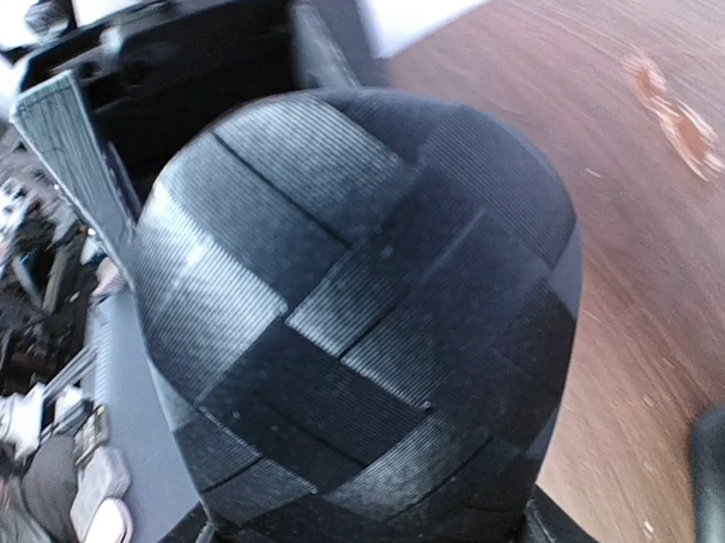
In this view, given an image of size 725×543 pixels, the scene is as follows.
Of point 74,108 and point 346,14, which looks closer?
point 74,108

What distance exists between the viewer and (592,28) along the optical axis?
14.69 inches

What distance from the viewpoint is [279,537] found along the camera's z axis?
61mm

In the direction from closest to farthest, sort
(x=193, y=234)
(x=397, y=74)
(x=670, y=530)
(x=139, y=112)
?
(x=193, y=234)
(x=139, y=112)
(x=670, y=530)
(x=397, y=74)

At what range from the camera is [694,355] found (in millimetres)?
210

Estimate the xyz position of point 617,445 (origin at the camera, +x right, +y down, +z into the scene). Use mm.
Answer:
(170, 116, 218)

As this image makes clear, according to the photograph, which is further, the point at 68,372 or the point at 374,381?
the point at 68,372

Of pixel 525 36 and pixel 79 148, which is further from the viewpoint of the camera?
pixel 525 36

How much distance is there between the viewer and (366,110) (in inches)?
1.94

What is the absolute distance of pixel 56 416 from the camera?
67.2 centimetres

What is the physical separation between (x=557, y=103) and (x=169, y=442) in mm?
593

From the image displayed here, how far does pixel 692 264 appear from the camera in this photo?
0.234 meters

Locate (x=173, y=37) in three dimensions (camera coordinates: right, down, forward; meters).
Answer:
(-0.051, -0.063, 0.089)

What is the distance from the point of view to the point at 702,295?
0.727 ft

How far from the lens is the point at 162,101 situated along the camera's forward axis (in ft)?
0.325

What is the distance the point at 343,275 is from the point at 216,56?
3.43 inches

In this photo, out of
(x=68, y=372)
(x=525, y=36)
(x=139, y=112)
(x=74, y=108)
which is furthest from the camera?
(x=68, y=372)

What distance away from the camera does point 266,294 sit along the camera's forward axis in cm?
5.0

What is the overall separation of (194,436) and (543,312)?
5.6 centimetres

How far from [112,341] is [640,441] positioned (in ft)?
2.510

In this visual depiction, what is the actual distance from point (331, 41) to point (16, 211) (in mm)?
4524

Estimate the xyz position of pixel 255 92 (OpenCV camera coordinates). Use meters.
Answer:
(-0.033, -0.055, 0.114)

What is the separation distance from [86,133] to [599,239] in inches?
12.89
